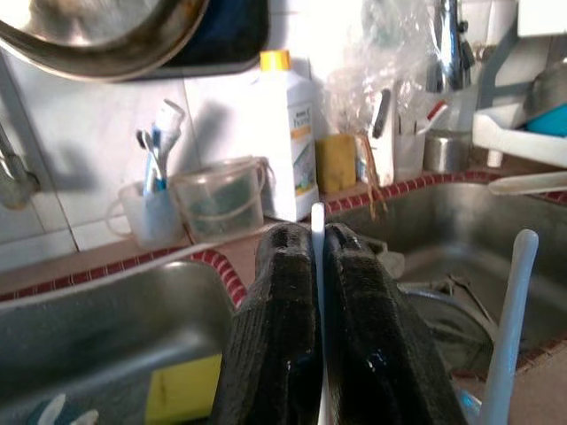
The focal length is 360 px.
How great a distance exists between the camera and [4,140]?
15.80 inches

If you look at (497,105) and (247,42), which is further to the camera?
(497,105)

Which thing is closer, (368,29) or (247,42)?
(247,42)

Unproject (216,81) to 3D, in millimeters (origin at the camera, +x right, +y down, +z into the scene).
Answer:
(-97, -183, 504)

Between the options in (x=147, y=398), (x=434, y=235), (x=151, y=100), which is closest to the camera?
(x=147, y=398)

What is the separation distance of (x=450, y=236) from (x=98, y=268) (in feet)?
1.919

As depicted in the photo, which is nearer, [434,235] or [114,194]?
[114,194]

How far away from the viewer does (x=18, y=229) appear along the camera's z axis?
1.513 feet

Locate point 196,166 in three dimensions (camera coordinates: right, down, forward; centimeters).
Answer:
(-13.2, -6.6, 53.3)

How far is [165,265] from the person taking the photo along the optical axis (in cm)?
46.1

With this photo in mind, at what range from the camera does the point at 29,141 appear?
43.3 centimetres

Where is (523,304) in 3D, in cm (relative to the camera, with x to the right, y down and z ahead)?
(6.4, 2.5, 9.5)

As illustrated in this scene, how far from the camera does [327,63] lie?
1.845 feet

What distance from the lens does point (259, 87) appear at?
466 mm

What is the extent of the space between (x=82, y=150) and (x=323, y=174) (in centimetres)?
35.3

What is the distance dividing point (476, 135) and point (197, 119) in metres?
0.484

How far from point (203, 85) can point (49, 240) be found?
0.297m

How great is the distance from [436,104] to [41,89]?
559 mm

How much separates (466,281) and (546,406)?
0.396m

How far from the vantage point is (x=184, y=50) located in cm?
43.0

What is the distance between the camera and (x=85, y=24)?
0.358 metres

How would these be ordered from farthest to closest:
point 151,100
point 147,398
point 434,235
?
point 434,235, point 151,100, point 147,398

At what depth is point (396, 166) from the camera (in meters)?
0.618
